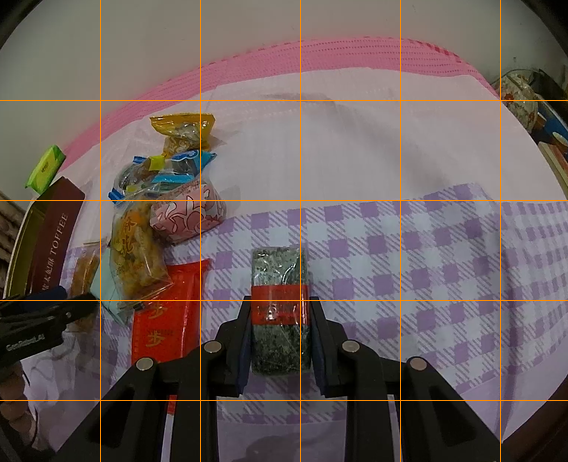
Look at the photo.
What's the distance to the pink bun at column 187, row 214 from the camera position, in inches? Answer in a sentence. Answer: Measured from the camera, the pink bun at column 187, row 214 is 6 inches away.
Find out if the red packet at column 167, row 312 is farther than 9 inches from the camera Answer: No.
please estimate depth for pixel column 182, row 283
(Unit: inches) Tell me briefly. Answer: Pixel column 182, row 283 is at a depth of 5 inches.
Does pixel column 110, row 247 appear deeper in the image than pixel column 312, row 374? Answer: Yes.
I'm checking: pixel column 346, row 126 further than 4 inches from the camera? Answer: Yes.
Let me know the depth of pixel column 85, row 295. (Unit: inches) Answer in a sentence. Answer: Relative to the camera, pixel column 85, row 295 sits at a depth of 6 inches.
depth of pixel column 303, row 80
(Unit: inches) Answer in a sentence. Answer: The camera sees pixel column 303, row 80 at a depth of 10 inches.
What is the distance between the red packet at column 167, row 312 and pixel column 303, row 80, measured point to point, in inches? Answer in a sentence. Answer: Measured point to point, the red packet at column 167, row 312 and pixel column 303, row 80 are 12 inches apart.
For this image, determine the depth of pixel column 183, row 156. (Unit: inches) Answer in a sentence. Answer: The range from the camera to pixel column 183, row 156 is 7 inches.
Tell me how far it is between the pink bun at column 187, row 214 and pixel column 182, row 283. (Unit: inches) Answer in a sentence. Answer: The distance of the pink bun at column 187, row 214 from pixel column 182, row 283 is about 2 inches.
